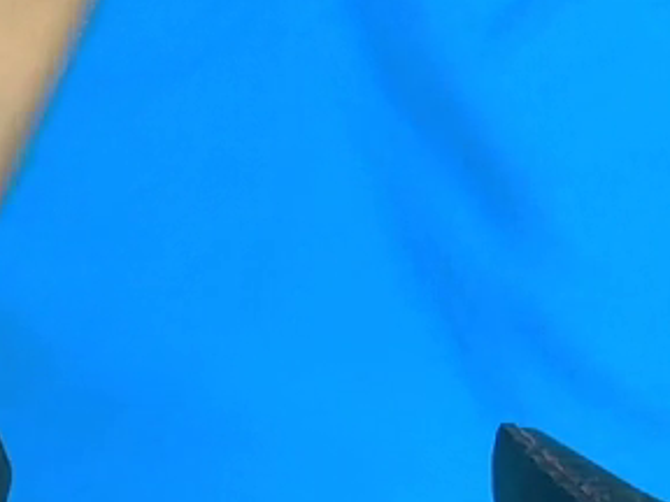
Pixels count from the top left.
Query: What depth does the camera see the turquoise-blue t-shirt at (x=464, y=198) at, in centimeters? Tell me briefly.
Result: The camera is 31.3 centimetres from the turquoise-blue t-shirt at (x=464, y=198).
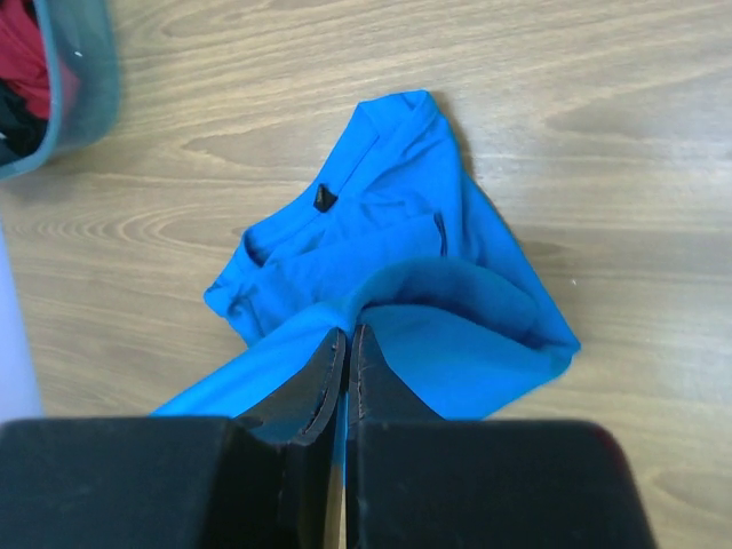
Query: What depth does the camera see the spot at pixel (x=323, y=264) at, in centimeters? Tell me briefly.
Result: The camera is 33.4 centimetres from the spot at pixel (x=323, y=264).
